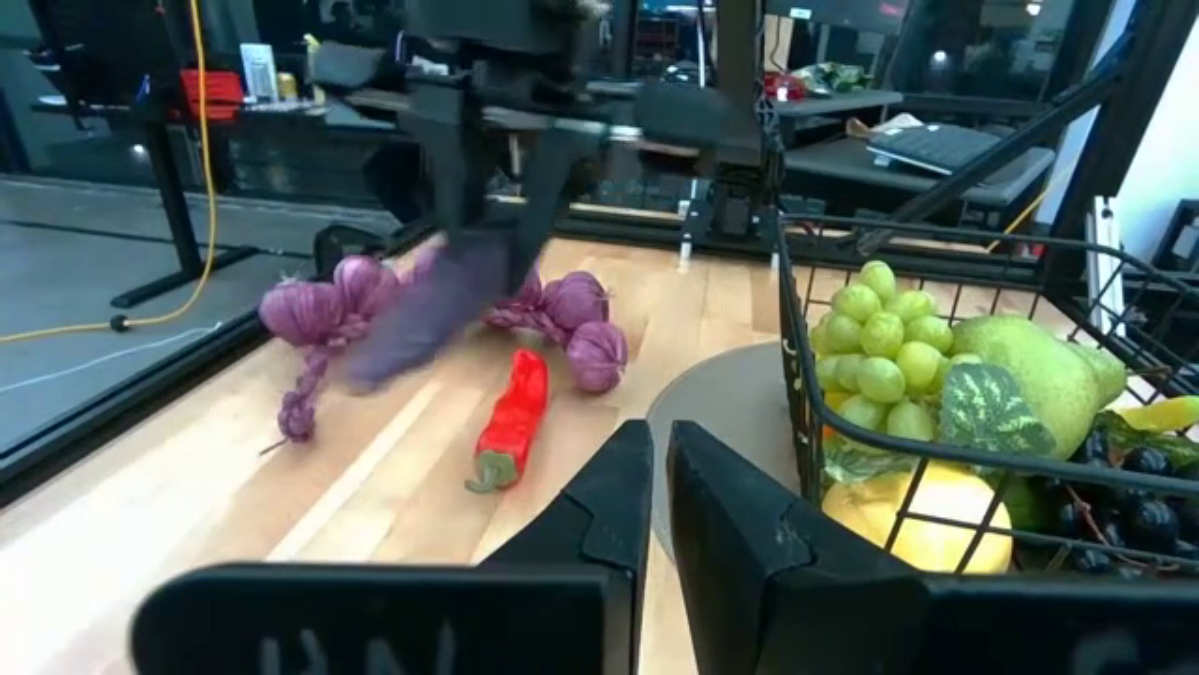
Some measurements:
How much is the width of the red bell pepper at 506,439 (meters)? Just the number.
0.029

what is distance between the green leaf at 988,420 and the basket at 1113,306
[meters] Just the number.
0.497

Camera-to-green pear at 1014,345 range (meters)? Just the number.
0.291

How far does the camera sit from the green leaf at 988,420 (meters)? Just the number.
0.255

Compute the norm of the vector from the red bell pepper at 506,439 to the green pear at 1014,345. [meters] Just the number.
0.274

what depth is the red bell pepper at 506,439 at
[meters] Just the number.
0.365

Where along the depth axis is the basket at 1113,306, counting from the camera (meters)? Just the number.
0.602

